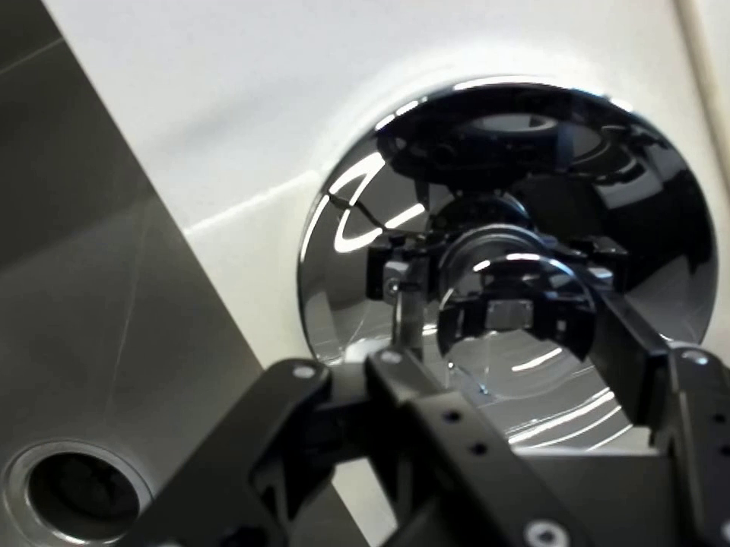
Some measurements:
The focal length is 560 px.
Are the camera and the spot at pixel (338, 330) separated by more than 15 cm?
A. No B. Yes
B
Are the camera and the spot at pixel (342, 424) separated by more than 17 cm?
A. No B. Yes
A
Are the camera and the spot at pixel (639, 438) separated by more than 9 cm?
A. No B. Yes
B
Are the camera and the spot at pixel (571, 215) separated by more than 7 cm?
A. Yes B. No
A
